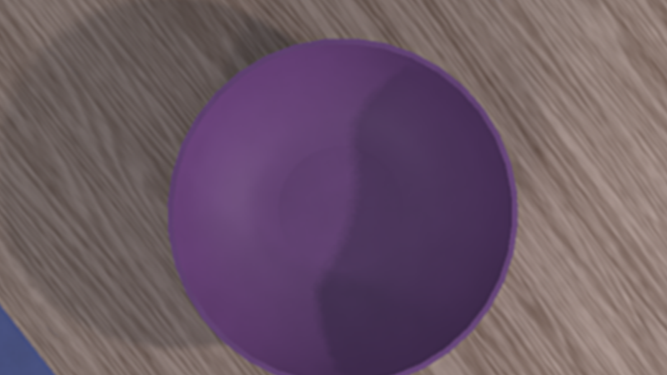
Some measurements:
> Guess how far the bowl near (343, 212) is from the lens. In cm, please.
39.6
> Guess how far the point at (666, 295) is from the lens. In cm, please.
40.6
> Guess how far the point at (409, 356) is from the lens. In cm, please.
36.1
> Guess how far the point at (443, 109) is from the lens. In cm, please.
37.0
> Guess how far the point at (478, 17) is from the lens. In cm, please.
40.1
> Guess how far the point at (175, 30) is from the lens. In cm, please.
39.6
